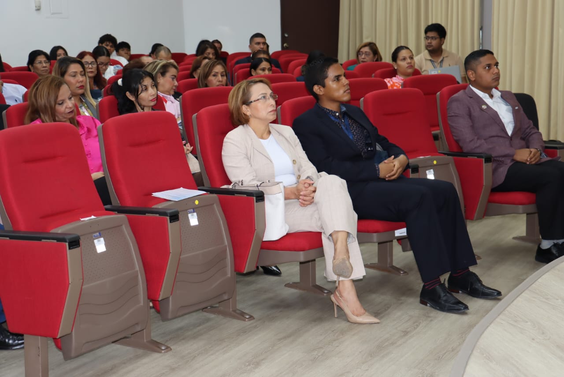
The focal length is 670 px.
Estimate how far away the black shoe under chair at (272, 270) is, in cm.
387.7
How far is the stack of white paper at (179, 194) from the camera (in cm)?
293.9
